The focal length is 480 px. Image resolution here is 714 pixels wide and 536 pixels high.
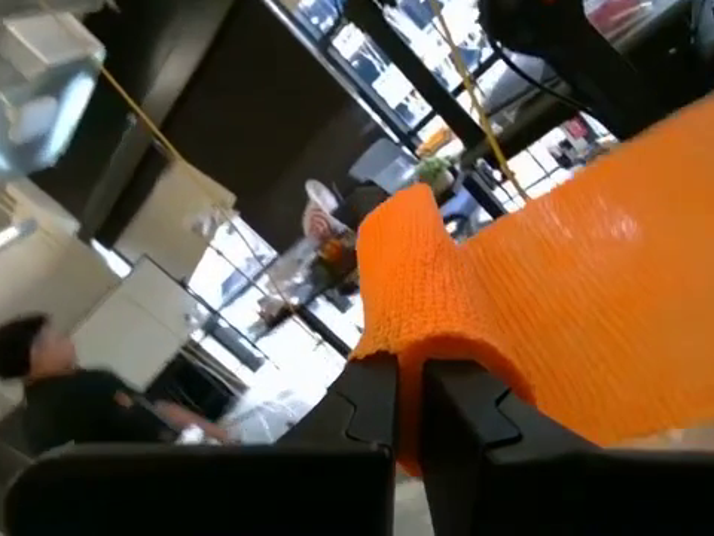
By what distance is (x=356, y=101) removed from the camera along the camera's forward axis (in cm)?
329.2

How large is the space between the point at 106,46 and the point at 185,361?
9.049ft

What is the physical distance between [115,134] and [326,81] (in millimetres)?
1949

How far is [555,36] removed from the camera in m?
0.453

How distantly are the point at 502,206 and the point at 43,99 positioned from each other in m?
3.059

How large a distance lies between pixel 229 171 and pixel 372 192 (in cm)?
193.4

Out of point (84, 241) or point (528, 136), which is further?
point (84, 241)

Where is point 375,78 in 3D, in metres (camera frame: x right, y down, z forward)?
(0.123, -1.269, 3.226)

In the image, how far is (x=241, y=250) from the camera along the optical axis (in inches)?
162.50

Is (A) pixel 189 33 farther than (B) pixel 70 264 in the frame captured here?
No

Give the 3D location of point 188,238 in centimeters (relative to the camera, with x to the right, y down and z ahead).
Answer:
(-150.5, -25.8, 426.8)

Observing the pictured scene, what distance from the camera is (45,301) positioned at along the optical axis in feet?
13.973

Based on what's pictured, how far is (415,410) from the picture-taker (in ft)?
0.300

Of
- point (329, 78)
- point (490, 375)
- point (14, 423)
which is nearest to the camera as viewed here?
point (490, 375)

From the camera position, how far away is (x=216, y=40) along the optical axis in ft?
11.101

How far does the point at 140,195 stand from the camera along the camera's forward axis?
13.824ft

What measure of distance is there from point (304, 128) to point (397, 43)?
2.660 metres

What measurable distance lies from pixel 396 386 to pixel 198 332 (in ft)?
15.681

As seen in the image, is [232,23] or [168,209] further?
[168,209]

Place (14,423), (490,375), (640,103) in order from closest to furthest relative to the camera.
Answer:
(490,375) < (640,103) < (14,423)

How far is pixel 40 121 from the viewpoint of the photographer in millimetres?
3383

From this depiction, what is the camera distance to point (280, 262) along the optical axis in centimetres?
296.1

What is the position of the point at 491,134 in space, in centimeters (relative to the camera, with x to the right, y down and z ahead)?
(25.9, -25.7, 93.1)
